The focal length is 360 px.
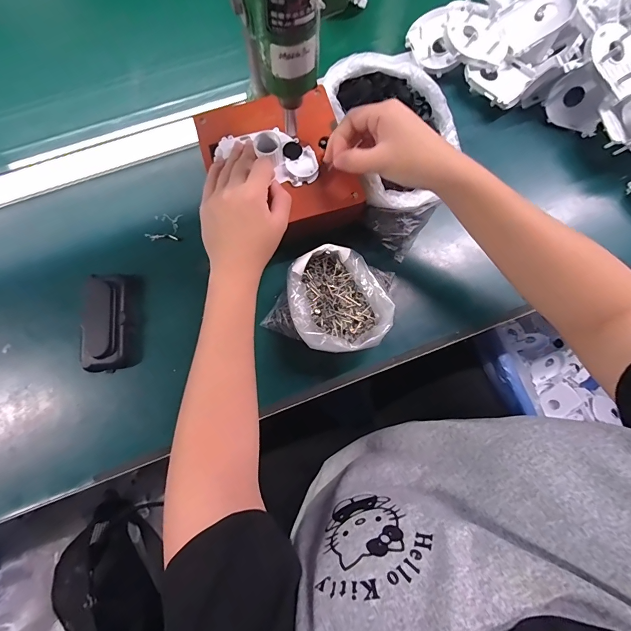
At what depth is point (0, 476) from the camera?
36.7 cm

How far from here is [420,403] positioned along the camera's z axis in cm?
56.1

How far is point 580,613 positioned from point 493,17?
61.2 cm

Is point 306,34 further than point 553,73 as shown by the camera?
No

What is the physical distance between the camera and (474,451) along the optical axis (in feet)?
1.010

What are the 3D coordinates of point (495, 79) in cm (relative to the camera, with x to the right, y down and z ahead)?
(23.5, -30.9, 46.0)

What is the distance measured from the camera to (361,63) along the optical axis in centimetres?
41.3

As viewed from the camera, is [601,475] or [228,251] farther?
[228,251]

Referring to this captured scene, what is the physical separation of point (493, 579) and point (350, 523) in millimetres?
98

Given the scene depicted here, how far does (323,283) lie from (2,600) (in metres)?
0.617

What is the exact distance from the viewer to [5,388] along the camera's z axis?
38.9 cm

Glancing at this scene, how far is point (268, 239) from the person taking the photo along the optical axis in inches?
13.21

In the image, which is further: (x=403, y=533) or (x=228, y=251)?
(x=228, y=251)

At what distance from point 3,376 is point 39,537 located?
0.306 m

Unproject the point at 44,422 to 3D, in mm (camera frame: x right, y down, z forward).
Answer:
(-291, 115, 384)

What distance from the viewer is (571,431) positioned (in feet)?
0.901

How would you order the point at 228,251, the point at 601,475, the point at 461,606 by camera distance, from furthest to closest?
the point at 228,251 > the point at 601,475 > the point at 461,606

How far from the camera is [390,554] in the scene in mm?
248

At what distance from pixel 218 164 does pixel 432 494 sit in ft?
1.219

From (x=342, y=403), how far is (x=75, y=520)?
0.432 metres

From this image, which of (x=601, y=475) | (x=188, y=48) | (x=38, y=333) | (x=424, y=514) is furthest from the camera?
(x=188, y=48)

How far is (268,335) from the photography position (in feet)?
1.330

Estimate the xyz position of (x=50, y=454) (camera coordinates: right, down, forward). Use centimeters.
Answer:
(-28.1, 14.6, 37.9)
